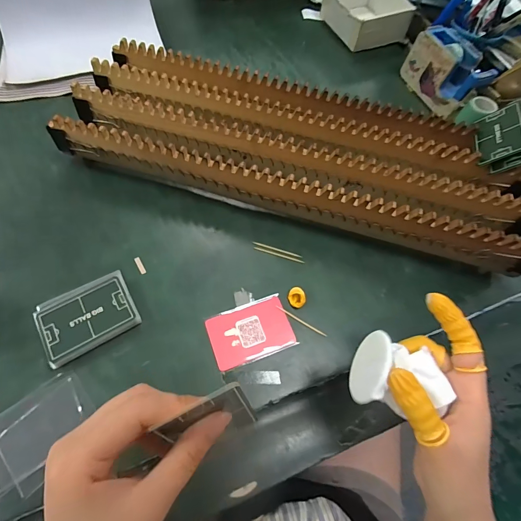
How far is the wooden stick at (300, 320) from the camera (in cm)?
35.9
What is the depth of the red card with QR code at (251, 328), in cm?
34.9
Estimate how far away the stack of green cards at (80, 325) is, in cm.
33.6
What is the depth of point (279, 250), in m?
0.39
